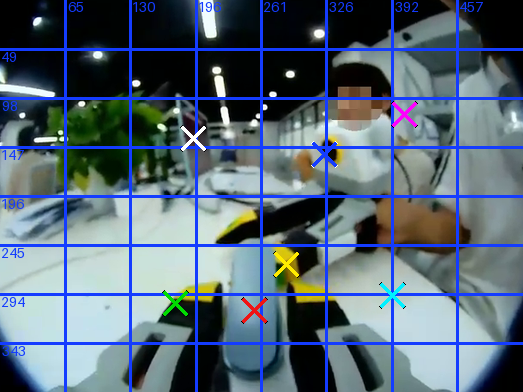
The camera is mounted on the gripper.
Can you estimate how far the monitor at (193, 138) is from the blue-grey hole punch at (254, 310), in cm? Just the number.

50.3

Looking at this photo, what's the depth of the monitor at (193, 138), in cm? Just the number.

47.9

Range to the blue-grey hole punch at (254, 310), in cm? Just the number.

6.4

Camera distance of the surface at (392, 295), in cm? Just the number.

10.5

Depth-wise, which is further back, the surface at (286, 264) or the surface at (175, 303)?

surface at (286, 264)

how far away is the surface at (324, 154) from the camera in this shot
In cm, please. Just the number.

17.1

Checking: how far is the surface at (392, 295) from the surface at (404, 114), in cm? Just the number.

238.0

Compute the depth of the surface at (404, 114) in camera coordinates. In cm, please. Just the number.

151.9

